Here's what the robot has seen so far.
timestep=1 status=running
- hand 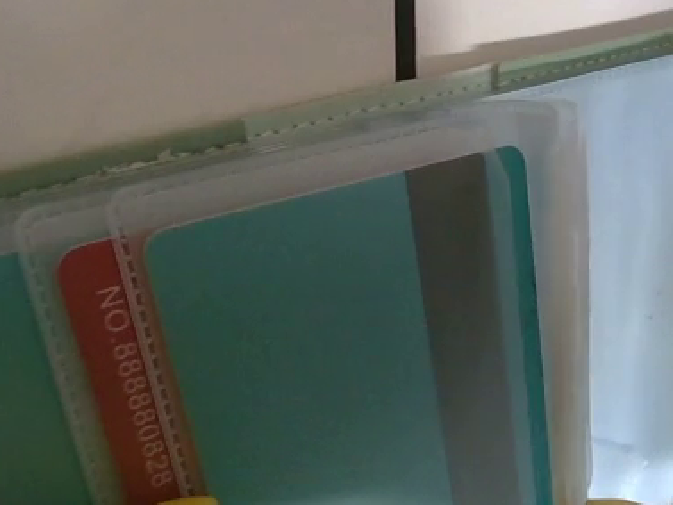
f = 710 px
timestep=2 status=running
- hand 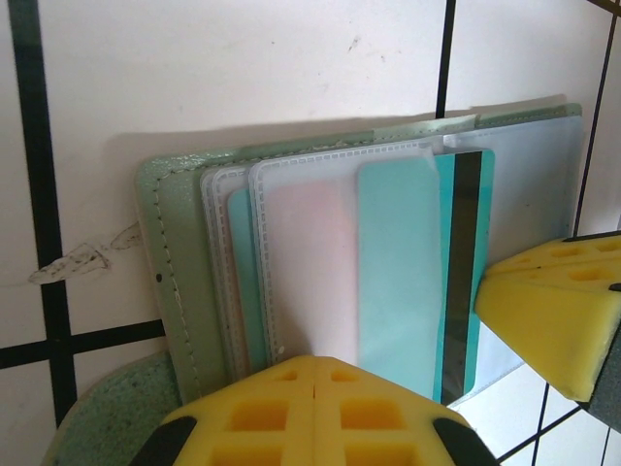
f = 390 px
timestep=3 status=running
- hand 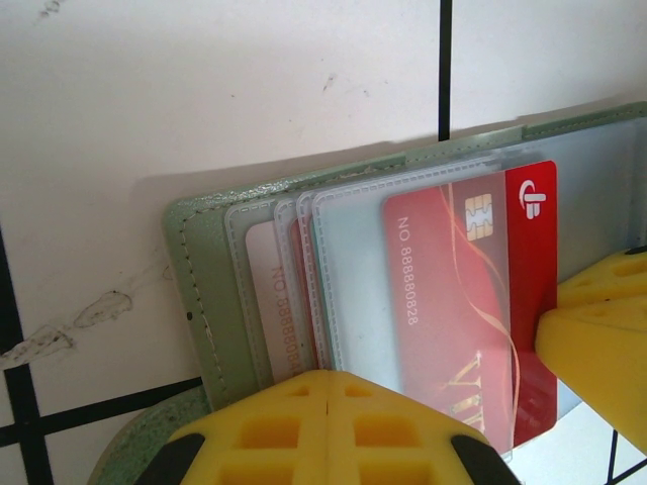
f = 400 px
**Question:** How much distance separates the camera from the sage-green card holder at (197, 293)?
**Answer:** 8cm.

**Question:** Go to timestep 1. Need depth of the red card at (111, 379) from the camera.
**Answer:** 9cm.

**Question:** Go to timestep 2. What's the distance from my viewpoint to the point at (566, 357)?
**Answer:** 10cm.

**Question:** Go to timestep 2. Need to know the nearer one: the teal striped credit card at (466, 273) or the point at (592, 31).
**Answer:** The teal striped credit card at (466, 273).

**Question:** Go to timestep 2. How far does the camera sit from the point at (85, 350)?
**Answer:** 7cm.

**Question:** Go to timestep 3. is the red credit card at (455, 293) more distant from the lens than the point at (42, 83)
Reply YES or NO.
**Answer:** YES.

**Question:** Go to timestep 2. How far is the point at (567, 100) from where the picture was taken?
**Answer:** 15cm.

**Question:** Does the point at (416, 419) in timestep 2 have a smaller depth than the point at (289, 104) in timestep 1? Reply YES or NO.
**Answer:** YES.

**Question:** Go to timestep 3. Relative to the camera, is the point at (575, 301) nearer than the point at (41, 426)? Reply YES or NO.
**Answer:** NO.

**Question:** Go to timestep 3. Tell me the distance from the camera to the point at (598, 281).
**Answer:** 12cm.

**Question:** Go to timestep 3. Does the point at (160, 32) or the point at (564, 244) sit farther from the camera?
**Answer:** The point at (564, 244).

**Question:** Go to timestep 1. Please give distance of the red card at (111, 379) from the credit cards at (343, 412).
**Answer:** 3cm.

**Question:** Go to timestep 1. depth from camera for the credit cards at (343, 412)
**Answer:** 10cm.

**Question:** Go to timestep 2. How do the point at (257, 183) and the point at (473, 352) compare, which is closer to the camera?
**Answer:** The point at (257, 183).

